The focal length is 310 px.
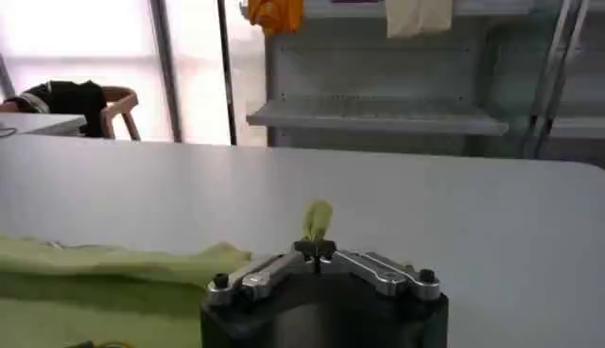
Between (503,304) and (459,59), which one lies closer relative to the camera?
(503,304)

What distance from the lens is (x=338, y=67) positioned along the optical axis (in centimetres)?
139.1

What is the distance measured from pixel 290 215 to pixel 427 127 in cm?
83.7

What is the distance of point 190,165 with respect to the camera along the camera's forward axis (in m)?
0.537

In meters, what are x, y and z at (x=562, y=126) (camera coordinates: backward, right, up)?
(-0.998, 0.828, 0.173)

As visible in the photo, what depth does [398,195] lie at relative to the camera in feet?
1.397

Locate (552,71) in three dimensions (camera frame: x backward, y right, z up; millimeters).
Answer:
(-849, 676, 298)

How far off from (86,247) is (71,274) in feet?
0.140

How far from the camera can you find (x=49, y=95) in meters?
1.611

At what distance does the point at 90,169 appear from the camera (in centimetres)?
52.3

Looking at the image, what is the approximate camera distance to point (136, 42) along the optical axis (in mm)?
1807

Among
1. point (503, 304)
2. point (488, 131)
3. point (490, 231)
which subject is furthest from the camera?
point (488, 131)

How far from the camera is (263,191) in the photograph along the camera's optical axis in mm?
439

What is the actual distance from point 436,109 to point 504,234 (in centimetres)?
98.5

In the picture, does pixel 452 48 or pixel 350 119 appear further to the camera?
pixel 452 48

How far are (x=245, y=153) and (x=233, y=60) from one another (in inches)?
50.62

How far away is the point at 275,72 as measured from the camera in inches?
57.16

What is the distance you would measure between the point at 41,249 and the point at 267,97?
128.4 cm

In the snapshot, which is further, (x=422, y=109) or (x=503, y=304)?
(x=422, y=109)

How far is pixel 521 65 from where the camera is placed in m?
1.194

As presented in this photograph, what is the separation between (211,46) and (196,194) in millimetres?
1517

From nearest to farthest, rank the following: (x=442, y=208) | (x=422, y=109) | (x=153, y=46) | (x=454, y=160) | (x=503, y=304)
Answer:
(x=503, y=304), (x=442, y=208), (x=454, y=160), (x=422, y=109), (x=153, y=46)

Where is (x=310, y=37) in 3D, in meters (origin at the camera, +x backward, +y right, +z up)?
(-1.364, 0.019, 0.623)
